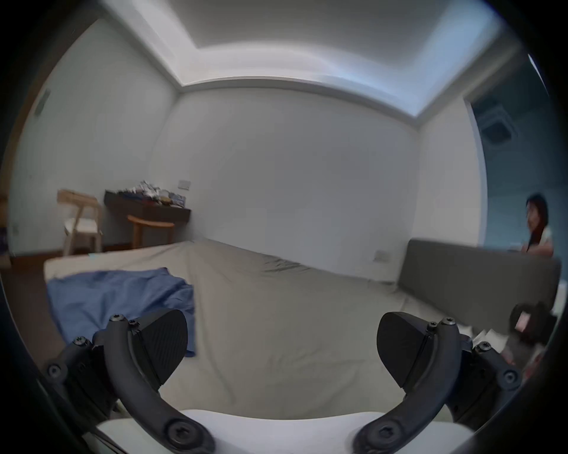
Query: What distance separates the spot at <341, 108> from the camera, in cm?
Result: Maybe 139.8 centimeters.
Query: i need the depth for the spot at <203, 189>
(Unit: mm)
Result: Somewhere near 1669 millimeters.
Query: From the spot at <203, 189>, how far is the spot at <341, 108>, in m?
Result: My estimate is 1.720 meters.
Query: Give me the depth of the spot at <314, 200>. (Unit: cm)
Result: Somewhere near 149.4 centimeters.
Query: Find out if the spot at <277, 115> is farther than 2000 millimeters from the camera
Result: no
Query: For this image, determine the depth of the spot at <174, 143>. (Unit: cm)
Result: Roughly 171.5 centimeters from the viewpoint.
